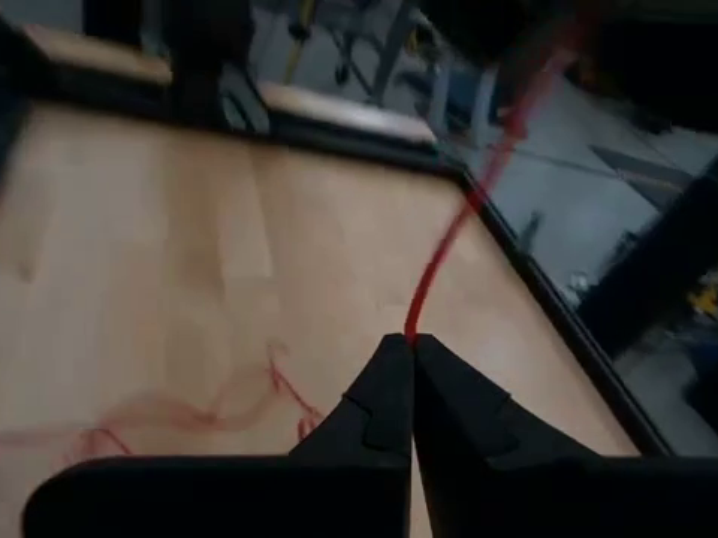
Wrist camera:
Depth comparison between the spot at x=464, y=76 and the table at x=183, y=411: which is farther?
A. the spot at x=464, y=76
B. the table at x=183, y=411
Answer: A
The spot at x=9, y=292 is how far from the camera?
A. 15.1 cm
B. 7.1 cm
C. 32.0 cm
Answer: C
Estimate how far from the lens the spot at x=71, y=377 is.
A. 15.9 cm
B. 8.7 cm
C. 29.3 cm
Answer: C
